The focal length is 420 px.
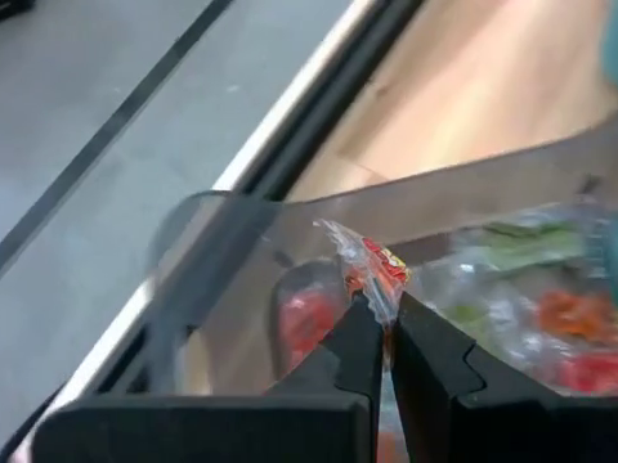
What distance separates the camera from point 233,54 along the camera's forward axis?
4.544ft

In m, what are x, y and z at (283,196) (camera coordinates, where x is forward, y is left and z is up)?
(0.220, 0.013, 0.018)

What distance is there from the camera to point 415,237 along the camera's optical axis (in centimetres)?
18.8

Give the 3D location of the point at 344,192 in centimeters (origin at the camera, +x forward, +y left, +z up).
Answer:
(21.5, -1.9, 2.0)

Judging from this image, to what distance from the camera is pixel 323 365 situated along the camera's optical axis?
2.59 inches

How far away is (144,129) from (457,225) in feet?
4.50

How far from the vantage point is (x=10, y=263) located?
1.34 metres

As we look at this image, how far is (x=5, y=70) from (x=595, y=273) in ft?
6.64

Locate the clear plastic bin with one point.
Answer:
(497, 245)

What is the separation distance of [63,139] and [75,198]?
24.8cm

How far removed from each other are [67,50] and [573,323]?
1.89 m

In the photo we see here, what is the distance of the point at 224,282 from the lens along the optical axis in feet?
0.69

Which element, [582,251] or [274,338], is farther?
[274,338]

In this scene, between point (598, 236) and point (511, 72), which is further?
point (511, 72)

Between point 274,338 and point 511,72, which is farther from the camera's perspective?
point 511,72

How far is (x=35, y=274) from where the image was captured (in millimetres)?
1301

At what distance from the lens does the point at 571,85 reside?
0.682 feet

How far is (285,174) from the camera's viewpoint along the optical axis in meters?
0.21

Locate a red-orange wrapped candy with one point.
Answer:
[371,269]
